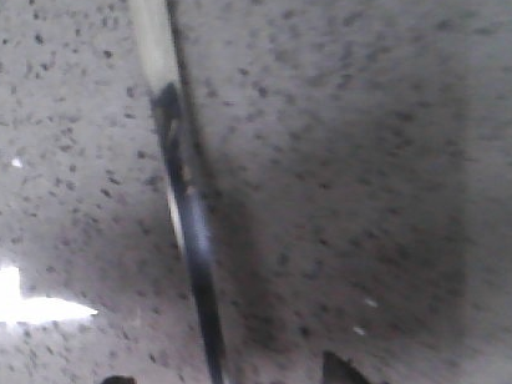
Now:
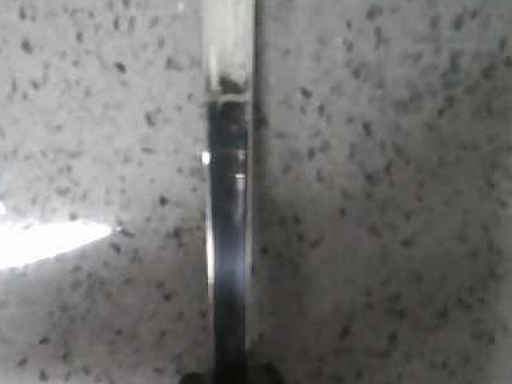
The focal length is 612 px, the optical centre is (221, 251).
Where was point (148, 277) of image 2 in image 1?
[131, 216]
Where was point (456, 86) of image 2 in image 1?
[355, 66]
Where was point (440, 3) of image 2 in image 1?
[334, 7]
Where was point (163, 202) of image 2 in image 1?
[141, 156]
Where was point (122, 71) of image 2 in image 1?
[109, 57]
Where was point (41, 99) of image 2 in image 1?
[49, 77]
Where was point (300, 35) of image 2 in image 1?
[240, 30]
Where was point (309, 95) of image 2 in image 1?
[246, 74]
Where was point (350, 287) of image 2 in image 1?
[286, 221]
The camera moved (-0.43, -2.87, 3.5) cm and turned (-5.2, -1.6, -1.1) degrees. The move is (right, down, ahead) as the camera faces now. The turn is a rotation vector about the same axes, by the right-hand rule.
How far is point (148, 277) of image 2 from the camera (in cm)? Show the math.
In image 1: (131, 216)
Lens distortion: small
With the camera's turn undone = (131, 216) rotated by (5.2, 1.6, 1.1) degrees = (149, 158)
Parallax in y = 158 - 277 = -119 px
Pixels from centre = 158 - 251 = -93 px
Depth = (focal length × move down - pixels from centre × move ahead) / parallax = (612 × (-2.87) - (-93) × 3.5) / (-119) = (-1756.44 - (-325.5)) / (-119) = -1430.94 / (-119) = 12.0 cm
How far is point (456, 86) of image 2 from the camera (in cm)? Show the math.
In image 1: (355, 66)
Lens distortion: small
With the camera's turn undone = (355, 66) rotated by (5.2, 1.6, 1.1) degrees = (382, 5)
Parallax in y = 5 - 86 = -81 px
Pixels from centre = 5 - 251 = -246 px
Depth = (focal length × move down - pixels from centre × move ahead) / parallax = (612 × (-2.87) - (-246) × 3.5) / (-81) = (-1756.44 - (-861)) / (-81) = -895.44 / (-81) = 11.1 cm
